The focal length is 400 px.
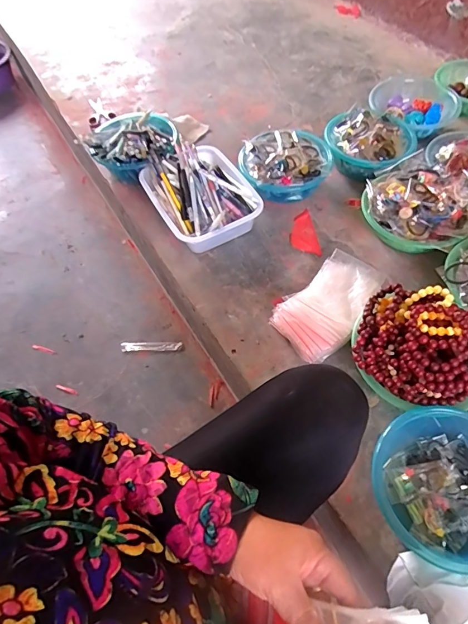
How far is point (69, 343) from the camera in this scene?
1.040 m

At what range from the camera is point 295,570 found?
0.293 meters

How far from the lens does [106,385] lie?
96.9 centimetres

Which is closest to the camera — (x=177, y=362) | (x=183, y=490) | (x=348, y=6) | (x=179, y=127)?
(x=183, y=490)

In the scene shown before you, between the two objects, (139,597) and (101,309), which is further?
(101,309)

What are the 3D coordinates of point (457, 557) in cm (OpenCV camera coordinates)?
(32.1, 35.2, 54.3)

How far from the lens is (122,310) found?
42.50 inches

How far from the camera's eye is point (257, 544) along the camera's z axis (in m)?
0.303

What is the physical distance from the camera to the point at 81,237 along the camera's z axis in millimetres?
1254

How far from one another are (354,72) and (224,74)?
42.2cm

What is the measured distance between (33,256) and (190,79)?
73.1 cm

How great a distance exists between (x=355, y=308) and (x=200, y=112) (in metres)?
0.814

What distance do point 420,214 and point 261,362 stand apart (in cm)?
45.3

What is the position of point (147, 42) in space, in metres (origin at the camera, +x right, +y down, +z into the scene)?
(-0.296, -0.938, 1.451)

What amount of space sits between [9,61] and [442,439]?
2.058m

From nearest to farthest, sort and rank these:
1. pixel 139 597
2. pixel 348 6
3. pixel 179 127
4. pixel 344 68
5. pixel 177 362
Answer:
pixel 139 597, pixel 177 362, pixel 179 127, pixel 344 68, pixel 348 6

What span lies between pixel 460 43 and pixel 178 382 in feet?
4.545

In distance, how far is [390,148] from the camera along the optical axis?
38.63 inches

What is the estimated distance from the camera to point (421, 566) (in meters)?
0.545

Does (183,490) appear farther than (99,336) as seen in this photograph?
No

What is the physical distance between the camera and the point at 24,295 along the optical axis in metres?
1.151

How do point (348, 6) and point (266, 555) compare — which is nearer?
point (266, 555)

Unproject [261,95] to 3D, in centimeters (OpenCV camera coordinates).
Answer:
(8.8, -67.3, 127.1)
